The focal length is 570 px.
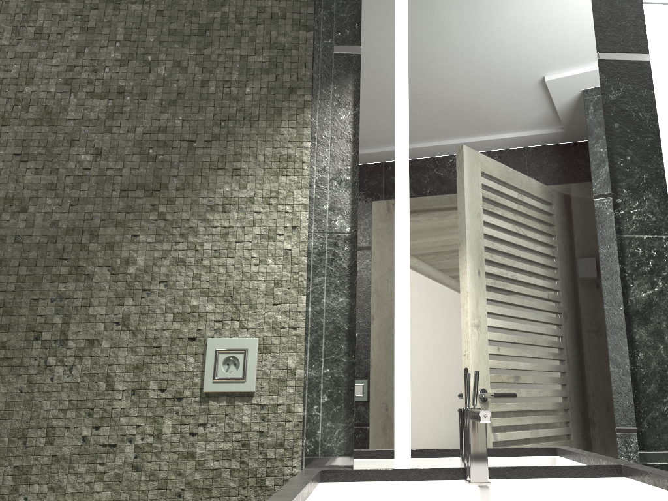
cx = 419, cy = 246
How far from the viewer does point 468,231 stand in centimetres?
148

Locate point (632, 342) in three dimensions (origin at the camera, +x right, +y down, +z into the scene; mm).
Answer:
(551, 250, 1476)

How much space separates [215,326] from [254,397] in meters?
0.20

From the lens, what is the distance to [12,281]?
55.9 inches

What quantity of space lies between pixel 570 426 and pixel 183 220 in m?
1.10

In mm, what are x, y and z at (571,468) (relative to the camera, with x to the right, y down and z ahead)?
(356, 523, 1340)

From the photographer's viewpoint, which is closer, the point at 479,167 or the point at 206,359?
the point at 206,359

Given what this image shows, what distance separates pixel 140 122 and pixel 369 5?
0.72 meters

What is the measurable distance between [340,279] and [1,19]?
1.22m

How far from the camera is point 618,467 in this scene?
135 centimetres

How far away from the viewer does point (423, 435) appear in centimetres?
134

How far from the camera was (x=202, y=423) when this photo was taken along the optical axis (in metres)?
1.36

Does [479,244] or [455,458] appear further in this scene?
[479,244]

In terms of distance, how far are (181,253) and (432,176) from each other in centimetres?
68

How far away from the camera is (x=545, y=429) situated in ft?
4.46

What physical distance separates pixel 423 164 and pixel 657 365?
0.80 metres

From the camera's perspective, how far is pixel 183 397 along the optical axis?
4.50 ft

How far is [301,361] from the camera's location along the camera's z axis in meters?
1.41

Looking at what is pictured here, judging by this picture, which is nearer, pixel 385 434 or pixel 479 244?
pixel 385 434

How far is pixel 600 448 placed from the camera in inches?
53.4

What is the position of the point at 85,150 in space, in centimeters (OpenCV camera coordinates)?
(-89, -26, 152)
